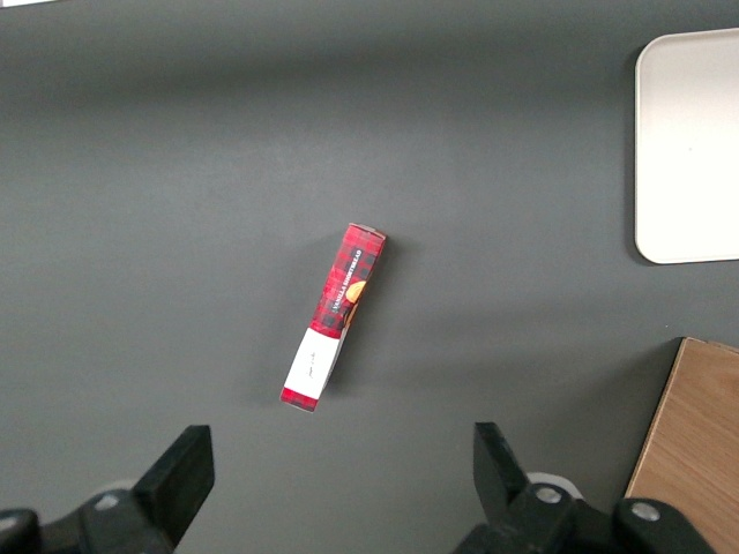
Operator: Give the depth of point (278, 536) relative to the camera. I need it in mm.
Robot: 615 millimeters or so.
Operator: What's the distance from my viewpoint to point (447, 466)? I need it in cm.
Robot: Depth: 59 centimeters.
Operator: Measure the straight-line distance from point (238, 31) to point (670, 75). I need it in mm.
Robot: Close to 507 millimeters.
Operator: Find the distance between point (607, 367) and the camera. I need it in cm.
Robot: Estimated at 56 centimeters.
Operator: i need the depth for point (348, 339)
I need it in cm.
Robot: 57 centimeters, roughly.
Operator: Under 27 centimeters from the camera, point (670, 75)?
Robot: No.
